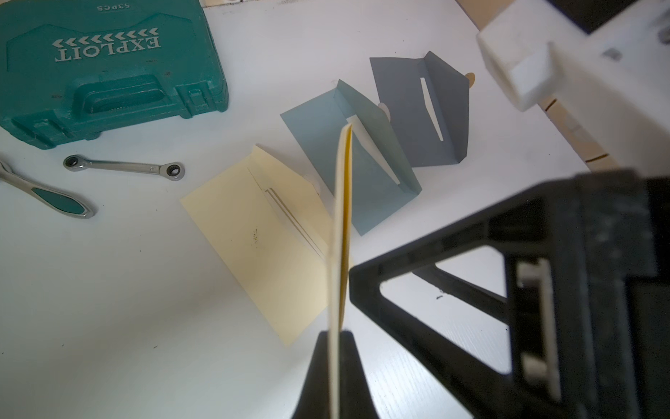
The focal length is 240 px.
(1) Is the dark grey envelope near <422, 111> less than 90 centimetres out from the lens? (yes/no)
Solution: yes
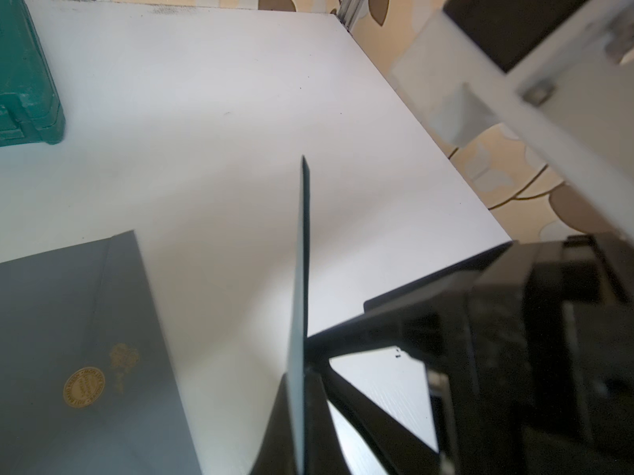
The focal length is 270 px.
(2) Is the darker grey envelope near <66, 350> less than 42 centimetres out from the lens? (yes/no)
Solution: yes
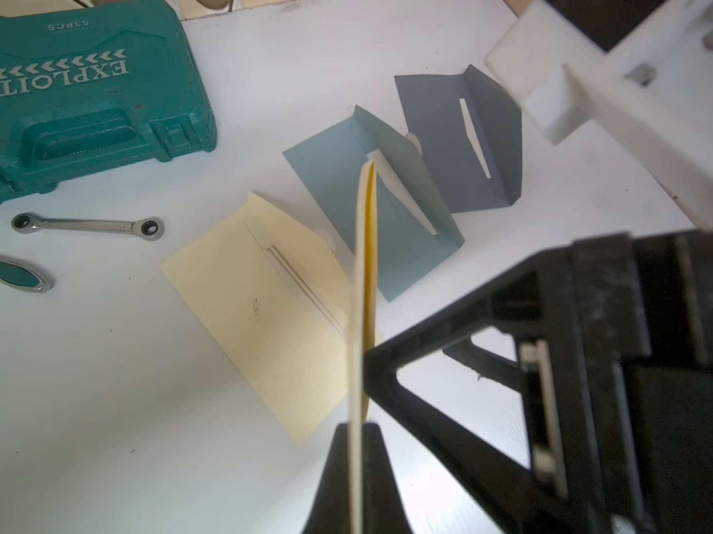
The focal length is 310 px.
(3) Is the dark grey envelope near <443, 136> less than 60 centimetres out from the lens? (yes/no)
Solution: yes
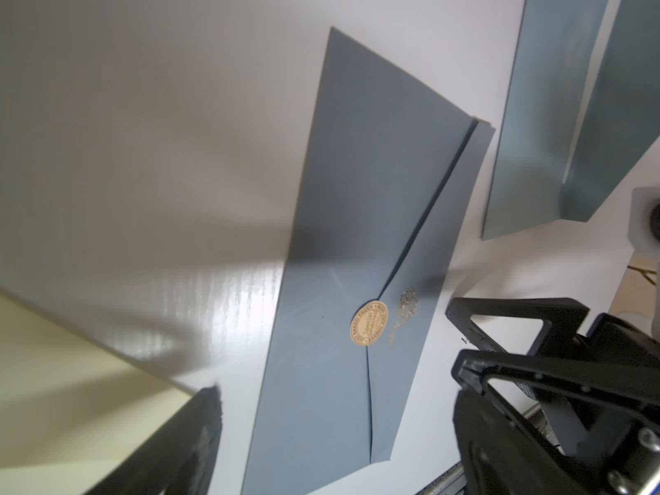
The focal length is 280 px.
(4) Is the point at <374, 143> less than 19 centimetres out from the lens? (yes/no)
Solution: yes
